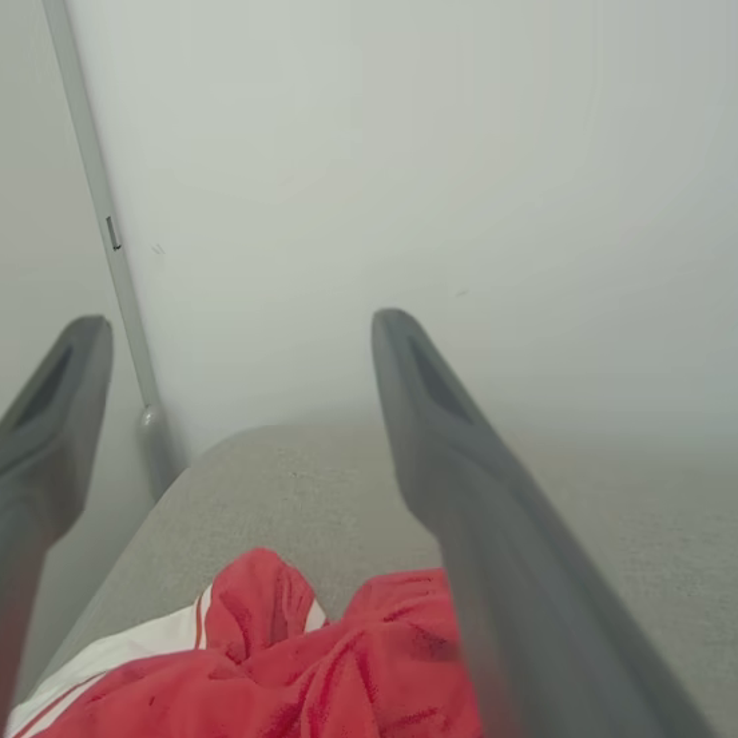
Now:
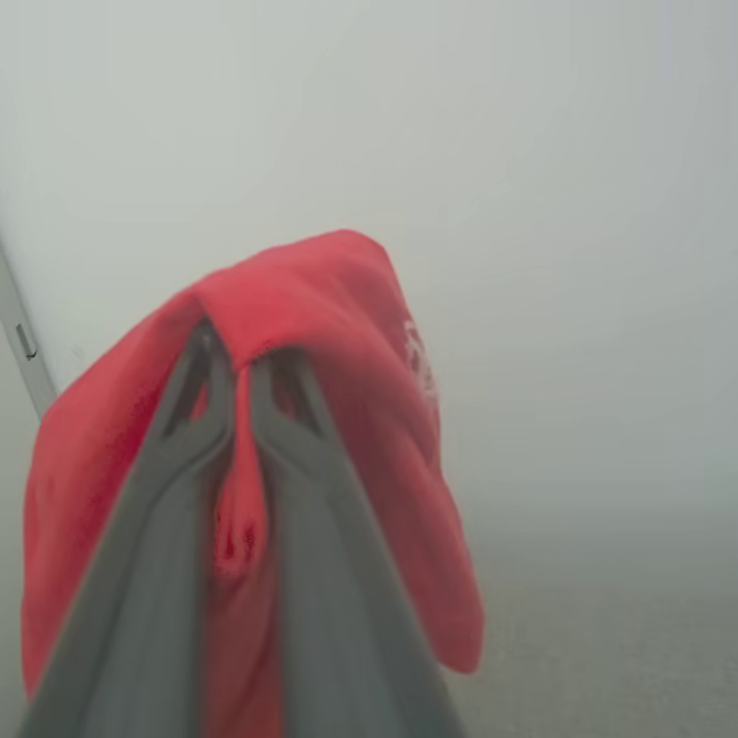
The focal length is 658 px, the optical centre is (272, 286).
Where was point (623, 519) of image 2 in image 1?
[638, 408]
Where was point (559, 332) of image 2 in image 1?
[583, 225]
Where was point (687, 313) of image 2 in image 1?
[701, 205]
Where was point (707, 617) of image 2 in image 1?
[707, 460]
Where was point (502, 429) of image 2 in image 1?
[528, 320]
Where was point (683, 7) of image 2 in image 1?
out of view
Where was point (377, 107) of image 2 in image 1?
[426, 15]
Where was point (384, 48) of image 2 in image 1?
out of view
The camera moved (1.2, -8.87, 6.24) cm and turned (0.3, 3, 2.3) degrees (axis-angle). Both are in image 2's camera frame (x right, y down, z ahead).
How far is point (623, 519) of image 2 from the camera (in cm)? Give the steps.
In image 1: (638, 408)
Lens distortion: small
Without the rotation = (638, 408) rotated by (-0.3, -3, -2.3) degrees = (599, 394)
Parallax in y = 394 − 519 = -125 px
Pixels from centre = 394 − 286 = 108 px
Depth = (focal length × move down − pixels from centre × move ahead) ÷ parallax = (658 × (-8.87) − 108 × 6.24) ÷ (-125) = (-5836.46 − 673.92) ÷ (-125) = -6510.38 ÷ (-125) = 52.1 cm
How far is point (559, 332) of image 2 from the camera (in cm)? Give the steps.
In image 1: (583, 225)
Lens distortion: small
Without the rotation = (583, 225) rotated by (-0.3, -3, -2.3) degrees = (539, 218)
Parallax in y = 218 − 332 = -114 px
Pixels from centre = 218 − 286 = -68 px
Depth = (focal length × move down − pixels from centre × move ahead) ÷ parallax = (658 × (-8.87) − (-68) × 6.24) ÷ (-114) = (-5836.46 − (-424.32)) ÷ (-114) = -5412.14 ÷ (-114) = 47.5 cm
